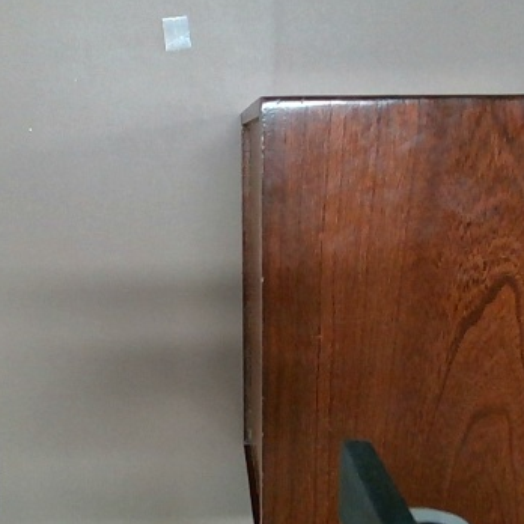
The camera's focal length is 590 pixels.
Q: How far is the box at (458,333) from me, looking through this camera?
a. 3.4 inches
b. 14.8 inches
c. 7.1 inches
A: b.
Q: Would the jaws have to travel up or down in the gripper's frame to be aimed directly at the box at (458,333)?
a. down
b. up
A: a.
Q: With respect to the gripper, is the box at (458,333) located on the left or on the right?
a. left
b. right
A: b.
